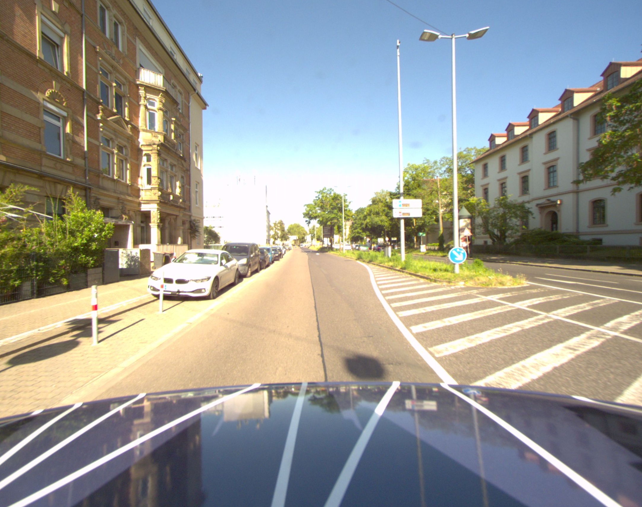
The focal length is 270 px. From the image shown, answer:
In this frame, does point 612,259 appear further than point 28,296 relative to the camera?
Yes

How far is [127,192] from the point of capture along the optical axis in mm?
15285

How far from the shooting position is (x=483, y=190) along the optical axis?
1603 inches

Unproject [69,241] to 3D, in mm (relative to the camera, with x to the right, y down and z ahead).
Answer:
(-8112, -370, 8181)

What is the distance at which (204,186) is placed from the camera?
2665cm

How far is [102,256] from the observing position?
9392mm

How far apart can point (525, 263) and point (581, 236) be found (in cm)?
1078

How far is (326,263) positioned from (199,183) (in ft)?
48.6

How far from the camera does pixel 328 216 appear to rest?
131 ft

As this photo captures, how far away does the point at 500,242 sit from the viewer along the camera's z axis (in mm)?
31165

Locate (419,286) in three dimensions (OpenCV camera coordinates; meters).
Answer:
(3.53, 1.19, 10.15)

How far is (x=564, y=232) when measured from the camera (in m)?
28.0

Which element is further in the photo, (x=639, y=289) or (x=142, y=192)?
(x=142, y=192)

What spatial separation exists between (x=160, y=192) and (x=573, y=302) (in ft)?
65.8

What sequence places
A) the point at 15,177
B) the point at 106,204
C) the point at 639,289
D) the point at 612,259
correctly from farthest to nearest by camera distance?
the point at 612,259, the point at 106,204, the point at 639,289, the point at 15,177

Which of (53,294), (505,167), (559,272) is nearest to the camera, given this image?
(53,294)

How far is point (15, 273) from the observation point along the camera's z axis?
21.5ft

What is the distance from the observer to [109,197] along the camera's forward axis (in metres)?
13.7

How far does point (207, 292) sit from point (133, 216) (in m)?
12.6

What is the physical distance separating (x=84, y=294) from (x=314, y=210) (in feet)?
130

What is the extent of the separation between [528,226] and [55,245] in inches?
1622

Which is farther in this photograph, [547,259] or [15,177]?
[547,259]

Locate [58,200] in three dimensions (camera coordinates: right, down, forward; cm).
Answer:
(-1138, -230, 1096)
